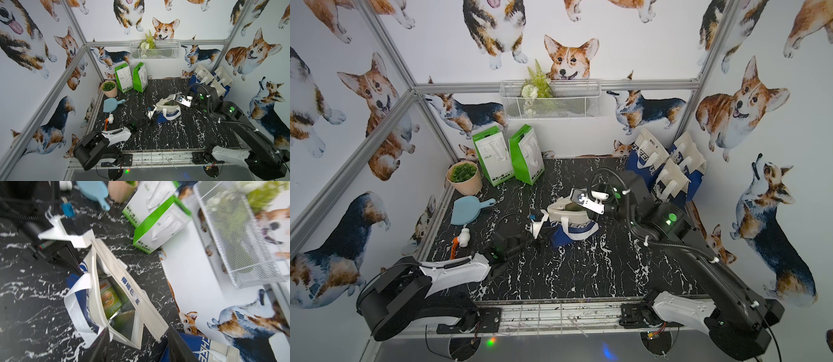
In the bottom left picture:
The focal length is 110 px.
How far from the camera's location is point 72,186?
45.2 cm

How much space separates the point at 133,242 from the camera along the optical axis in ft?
1.867

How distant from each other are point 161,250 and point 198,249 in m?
0.219

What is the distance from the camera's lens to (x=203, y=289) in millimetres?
571

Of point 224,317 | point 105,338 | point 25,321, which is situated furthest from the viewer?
point 224,317

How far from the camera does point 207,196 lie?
393 mm

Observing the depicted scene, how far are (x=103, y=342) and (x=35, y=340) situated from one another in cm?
34.4

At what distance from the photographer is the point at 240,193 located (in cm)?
32.7

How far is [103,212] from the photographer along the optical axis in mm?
514

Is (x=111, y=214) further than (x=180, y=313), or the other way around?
(x=180, y=313)

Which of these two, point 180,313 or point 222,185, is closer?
point 222,185

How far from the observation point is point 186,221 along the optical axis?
1.483ft

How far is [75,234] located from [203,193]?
0.448m

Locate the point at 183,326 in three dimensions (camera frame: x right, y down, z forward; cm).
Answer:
(23.7, 31.8, 68.5)

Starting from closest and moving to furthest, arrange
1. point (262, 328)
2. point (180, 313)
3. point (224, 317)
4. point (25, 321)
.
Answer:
point (25, 321), point (262, 328), point (224, 317), point (180, 313)

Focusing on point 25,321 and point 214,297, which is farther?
point 214,297

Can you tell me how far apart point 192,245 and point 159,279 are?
239mm

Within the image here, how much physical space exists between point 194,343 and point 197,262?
13.65 inches

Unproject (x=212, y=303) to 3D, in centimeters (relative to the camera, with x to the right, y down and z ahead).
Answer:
(33.2, 14.4, 55.3)

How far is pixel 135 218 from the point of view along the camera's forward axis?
0.573m

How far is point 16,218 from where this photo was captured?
16.8 centimetres

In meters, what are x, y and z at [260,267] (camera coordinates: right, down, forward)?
(0.334, -0.009, 0.333)

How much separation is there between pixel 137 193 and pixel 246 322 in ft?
2.310
